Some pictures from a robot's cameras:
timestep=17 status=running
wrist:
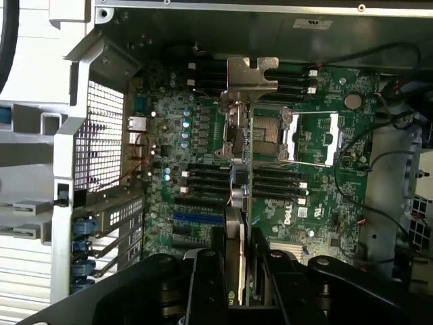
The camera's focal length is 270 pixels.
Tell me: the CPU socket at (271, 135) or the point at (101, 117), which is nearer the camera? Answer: That would be the point at (101, 117).
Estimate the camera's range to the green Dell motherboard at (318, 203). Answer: It's roughly 0.339 metres from the lens.
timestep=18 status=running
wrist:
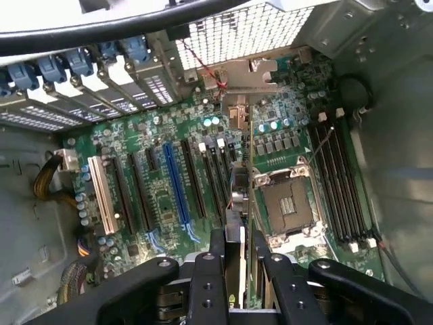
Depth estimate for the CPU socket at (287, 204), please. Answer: Somewhere near 0.301 metres.
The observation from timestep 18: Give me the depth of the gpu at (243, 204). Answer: The camera is 0.150 metres from the gpu at (243, 204).
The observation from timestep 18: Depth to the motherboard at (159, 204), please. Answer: It's roughly 0.302 metres from the lens.
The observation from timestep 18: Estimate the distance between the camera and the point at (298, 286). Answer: Looks like 0.085 metres.
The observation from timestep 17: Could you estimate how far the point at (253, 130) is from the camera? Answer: About 0.339 metres.
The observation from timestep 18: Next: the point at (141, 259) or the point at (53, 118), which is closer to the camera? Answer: The nearer one is the point at (53, 118).
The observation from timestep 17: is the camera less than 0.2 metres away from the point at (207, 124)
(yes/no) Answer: no
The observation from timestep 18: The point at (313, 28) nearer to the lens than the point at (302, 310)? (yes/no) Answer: no
